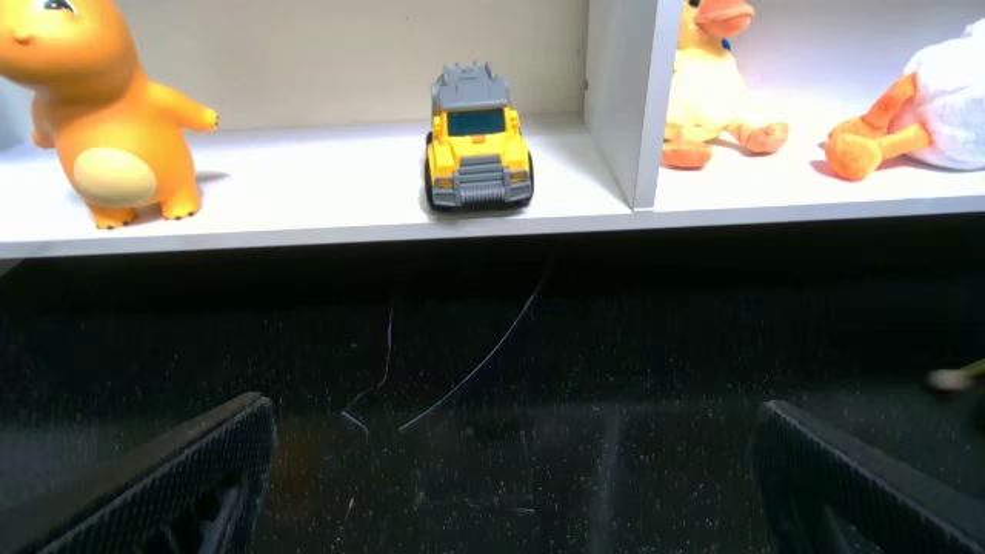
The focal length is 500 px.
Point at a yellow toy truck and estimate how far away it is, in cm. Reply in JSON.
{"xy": [480, 160], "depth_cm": 27.1}
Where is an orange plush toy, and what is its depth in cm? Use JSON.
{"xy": [111, 117], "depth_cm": 27.5}
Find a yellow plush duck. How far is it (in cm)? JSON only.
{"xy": [710, 110], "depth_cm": 34.5}
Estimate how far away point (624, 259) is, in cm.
42.5
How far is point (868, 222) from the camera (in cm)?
44.6
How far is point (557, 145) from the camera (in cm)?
38.1
